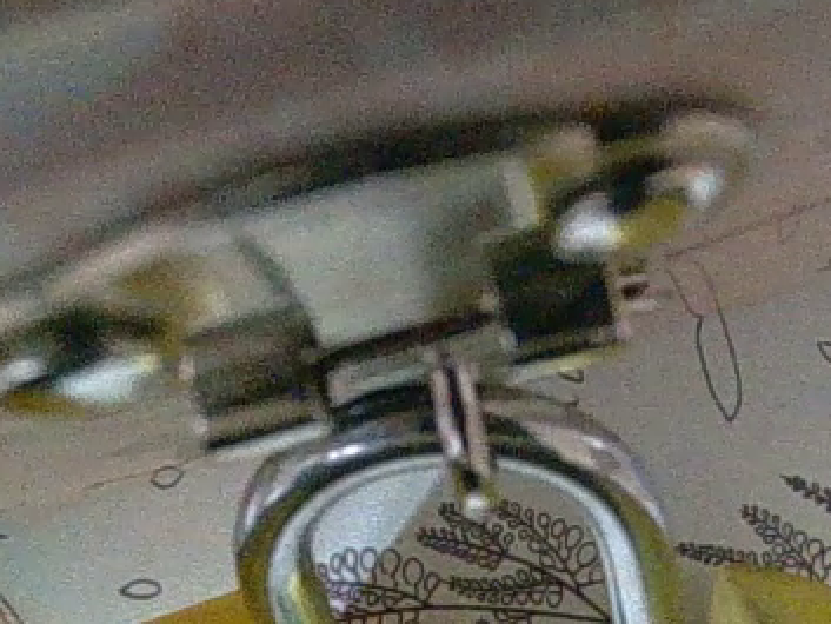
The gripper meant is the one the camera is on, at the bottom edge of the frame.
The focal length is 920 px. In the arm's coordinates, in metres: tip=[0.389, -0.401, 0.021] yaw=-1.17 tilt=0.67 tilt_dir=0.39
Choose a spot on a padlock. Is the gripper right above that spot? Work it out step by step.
Padlock: pixel (293, 587)
Spot straight below the gripper: (524, 613)
Error right in the picture ≈ -0.020 m
Error up in the picture ≈ 0.005 m
Picture right, in the arm's axes = (cos(yaw), sin(yaw)) = (cos(-1.17), sin(-1.17)) = (0.390, -0.921)
Picture up, in the arm's axes = (-sin(yaw), cos(yaw)) = (0.921, 0.390)
Move = error right * picture right + error up * picture up = -0.020 * (0.390, -0.921) + 0.005 * (0.921, 0.390) = (-0.003, 0.020) m
Goal = tip + move = (0.389, -0.401) + (-0.003, 0.020) = (0.386, -0.381) m
Distance to move = sqrt((-0.003)^2 + 0.020^2) = 0.02022 m
Lined up (within 0.02 m)? 0.02022 >= 0.02, so no
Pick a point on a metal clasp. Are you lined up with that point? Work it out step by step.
Metal clasp: pixel (370, 246)
Spot straight below the gripper: (524, 613)
Error right in the picture ≈ -0.009 m
Error up in the picture ≈ 0.027 m
Picture right, in the arm's axes = (cos(yaw), sin(yaw)) = (cos(-1.17), sin(-1.17)) = (0.390, -0.921)
Picture up, in the arm's axes = (-sin(yaw), cos(yaw)) = (0.921, 0.390)
Move = error right * picture right + error up * picture up = -0.009 * (0.390, -0.921) + 0.027 * (0.921, 0.390) = (0.021, 0.019) m
Goal = tip + move = (0.389, -0.401) + (0.021, 0.019) = (0.410, -0.382) m
Distance to move = sqrt(0.021^2 + 0.019^2) = 0.028 m
Lined up (within 0.02 m)? 0.028 >= 0.02, so no
